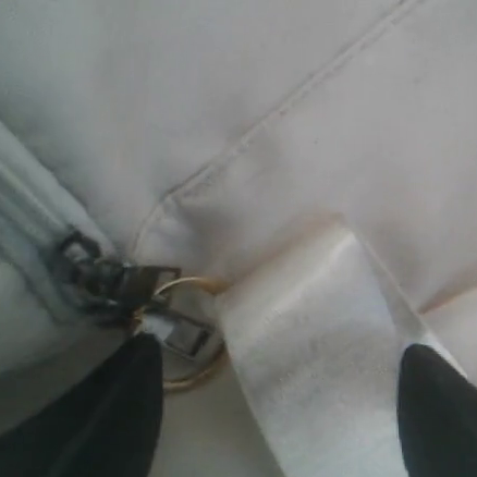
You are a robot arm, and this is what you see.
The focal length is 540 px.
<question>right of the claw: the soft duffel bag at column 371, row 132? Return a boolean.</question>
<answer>True</answer>
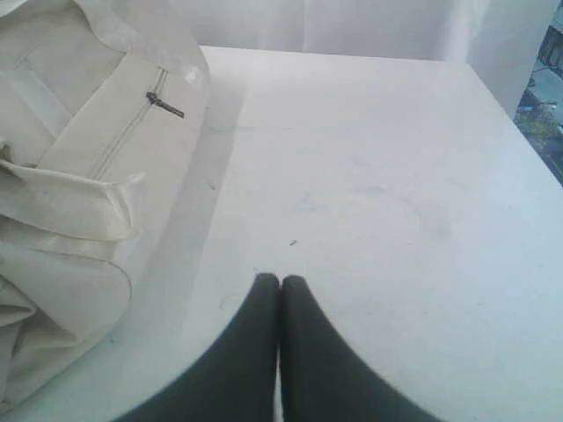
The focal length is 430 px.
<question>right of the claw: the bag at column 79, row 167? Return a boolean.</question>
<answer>False</answer>
